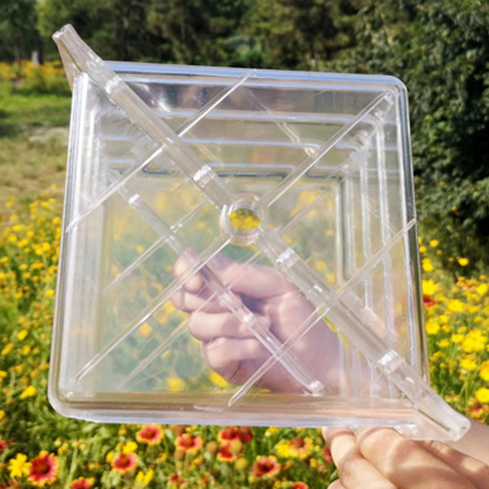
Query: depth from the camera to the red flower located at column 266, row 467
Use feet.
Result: 4.7
